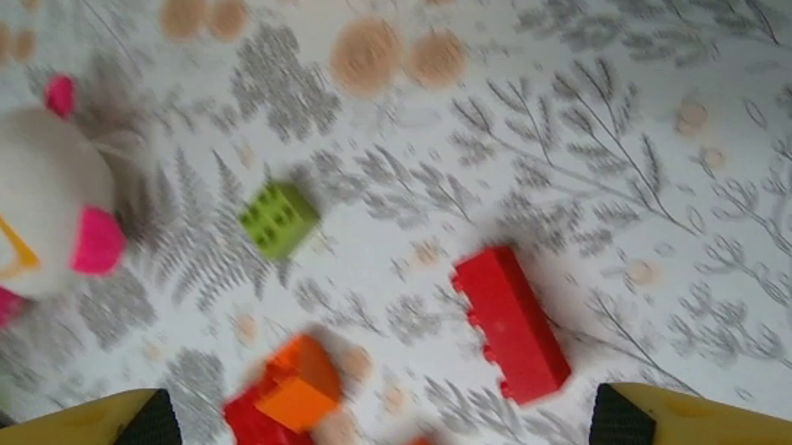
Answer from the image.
The striped plush doll near (x=18, y=189) vs the red lego near (x=521, y=345), which is nearer the lens? Answer in a sentence. Checking the striped plush doll near (x=18, y=189) against the red lego near (x=521, y=345), the one with less depth is the red lego.
Does the green lego near (x=279, y=218) measure wider than 2 in across? Write 1 for yes and 0 for no. 0
Give me the direct distance from the orange lego near (x=298, y=386) to the green lego near (x=279, y=218). Round it. Answer in a sentence. The Euclidean distance from the orange lego near (x=298, y=386) to the green lego near (x=279, y=218) measures 3 in.
Distance between the striped plush doll near (x=18, y=189) and the red lego near (x=521, y=345) please
Round it. Answer in a sentence. The distance separating the striped plush doll near (x=18, y=189) and the red lego near (x=521, y=345) is roughly 11 in.
